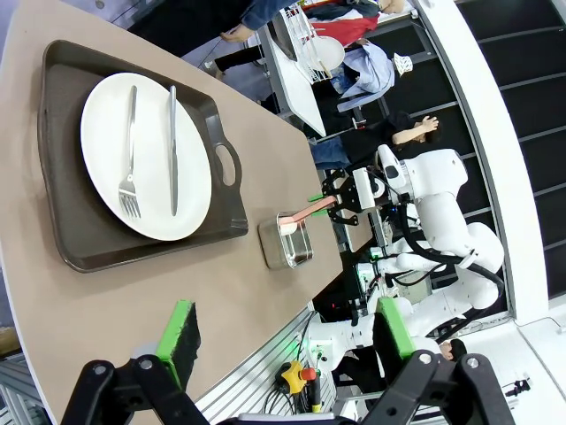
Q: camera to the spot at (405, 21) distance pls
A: Approximately 428.4 centimeters.
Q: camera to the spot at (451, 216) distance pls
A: Approximately 60.3 centimeters.
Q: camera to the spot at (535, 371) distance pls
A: Approximately 249.0 centimeters.
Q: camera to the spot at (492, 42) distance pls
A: Approximately 358.3 centimeters.
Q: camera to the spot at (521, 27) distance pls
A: Approximately 331.1 centimeters.
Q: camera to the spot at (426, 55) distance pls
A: Approximately 423.4 centimeters.
